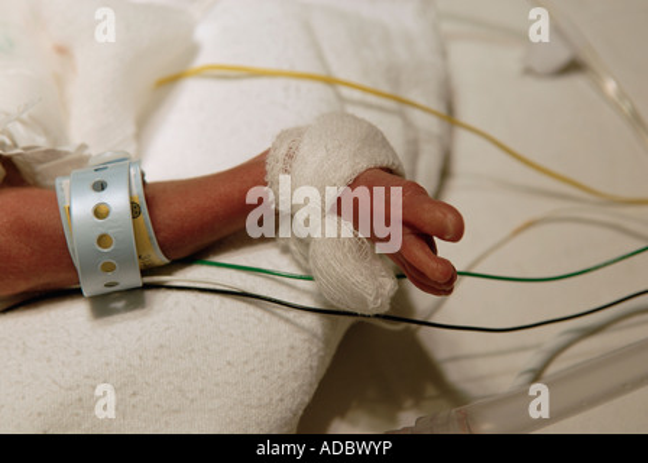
Prompt: How wide must the gripper open to fit around the hospital wristband at pixel column 107, row 224? Measure in meters.
Response: roughly 0.016 metres

Prompt: Looking at this photo, what's the depth of the hospital wristband at pixel column 107, row 224? Measure in meters.
Response: roughly 0.171 metres

